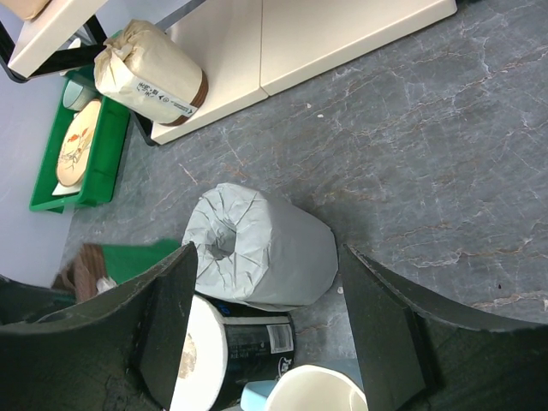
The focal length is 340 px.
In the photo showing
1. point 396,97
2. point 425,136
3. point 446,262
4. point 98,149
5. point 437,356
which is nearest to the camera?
point 437,356

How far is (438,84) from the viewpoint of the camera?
1.063ft

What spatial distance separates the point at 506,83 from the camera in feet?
0.947

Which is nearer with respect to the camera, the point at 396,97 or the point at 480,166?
the point at 480,166

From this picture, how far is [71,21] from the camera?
33.8 cm

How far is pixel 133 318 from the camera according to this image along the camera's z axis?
8.2cm

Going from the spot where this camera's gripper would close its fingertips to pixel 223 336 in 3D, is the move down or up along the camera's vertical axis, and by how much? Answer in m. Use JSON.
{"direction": "down", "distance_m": 0.083}

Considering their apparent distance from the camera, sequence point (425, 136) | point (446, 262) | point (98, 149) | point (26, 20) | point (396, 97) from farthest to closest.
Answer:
point (98, 149), point (26, 20), point (396, 97), point (425, 136), point (446, 262)

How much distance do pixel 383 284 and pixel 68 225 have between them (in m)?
0.855

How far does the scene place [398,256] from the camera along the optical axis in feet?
0.995

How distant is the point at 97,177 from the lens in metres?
0.614

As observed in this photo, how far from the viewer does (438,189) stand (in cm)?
29.8

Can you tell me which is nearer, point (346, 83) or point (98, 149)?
point (346, 83)

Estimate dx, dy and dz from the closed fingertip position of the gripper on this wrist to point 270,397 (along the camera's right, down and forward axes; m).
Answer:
(0.000, 0.104, 0.067)

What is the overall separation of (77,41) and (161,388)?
569 mm

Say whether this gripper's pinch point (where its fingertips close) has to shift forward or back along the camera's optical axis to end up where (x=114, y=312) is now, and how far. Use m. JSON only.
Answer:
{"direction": "back", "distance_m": 0.072}

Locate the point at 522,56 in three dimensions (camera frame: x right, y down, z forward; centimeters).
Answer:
(21.7, -13.0, 28.7)

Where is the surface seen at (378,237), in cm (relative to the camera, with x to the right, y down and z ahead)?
(10.1, 3.0, 31.8)

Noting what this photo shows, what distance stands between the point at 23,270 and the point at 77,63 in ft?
1.577

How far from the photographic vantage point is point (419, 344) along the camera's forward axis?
2.78 inches

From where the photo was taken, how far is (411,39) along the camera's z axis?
0.354m

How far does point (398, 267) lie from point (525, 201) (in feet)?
0.364

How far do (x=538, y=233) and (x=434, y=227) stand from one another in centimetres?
7.2

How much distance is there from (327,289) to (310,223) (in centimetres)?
7.3

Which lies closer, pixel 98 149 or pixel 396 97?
pixel 396 97

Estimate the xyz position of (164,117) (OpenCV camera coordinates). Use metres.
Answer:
(-0.160, -0.132, 0.495)

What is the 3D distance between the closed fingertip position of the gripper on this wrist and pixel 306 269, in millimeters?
147
